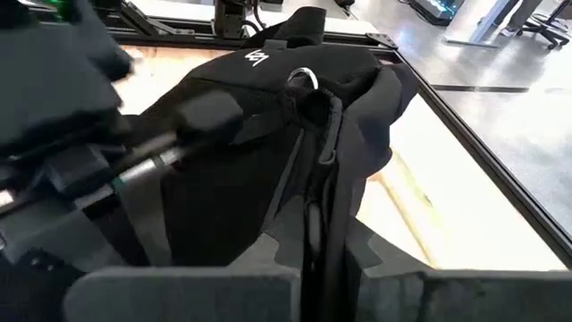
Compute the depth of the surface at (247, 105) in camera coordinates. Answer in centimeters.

roughly 17.3 cm

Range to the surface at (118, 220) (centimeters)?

roughly 14.1 cm

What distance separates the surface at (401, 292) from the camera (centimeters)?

roughly 4.3 cm

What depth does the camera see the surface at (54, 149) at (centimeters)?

roughly 12.5 cm

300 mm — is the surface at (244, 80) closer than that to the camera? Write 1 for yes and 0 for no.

1

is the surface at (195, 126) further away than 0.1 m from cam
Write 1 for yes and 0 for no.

1

